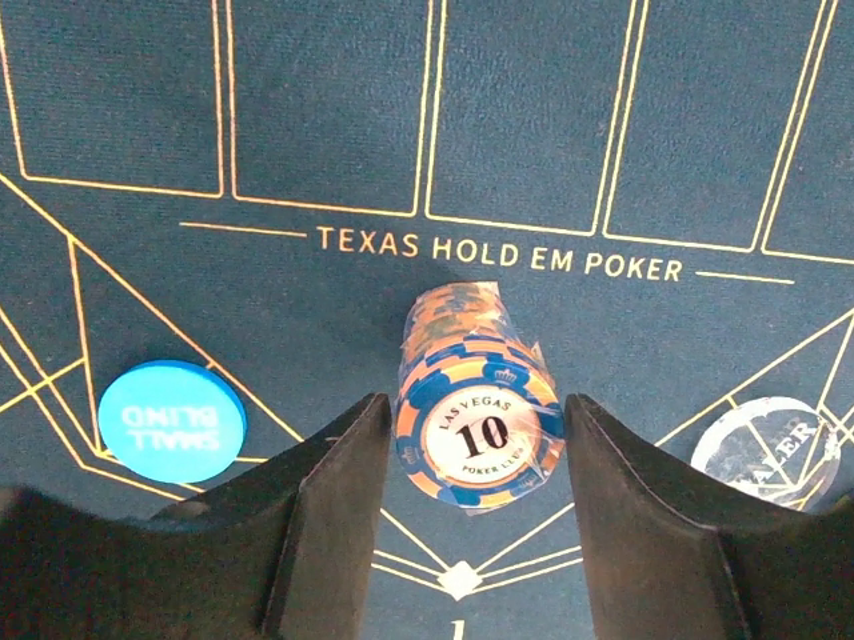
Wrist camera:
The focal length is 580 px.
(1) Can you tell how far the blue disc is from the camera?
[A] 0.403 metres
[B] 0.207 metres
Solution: [B]
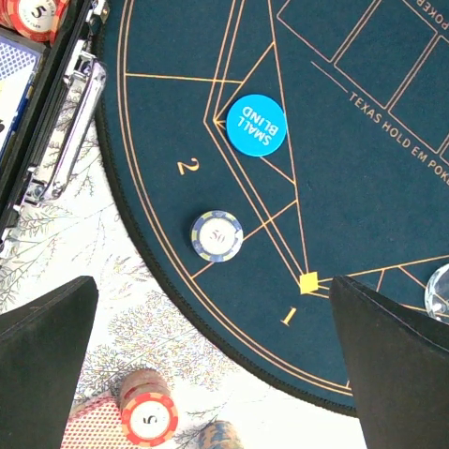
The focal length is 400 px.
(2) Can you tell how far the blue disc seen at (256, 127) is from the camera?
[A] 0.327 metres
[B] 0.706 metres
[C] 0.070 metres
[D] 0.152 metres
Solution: [A]
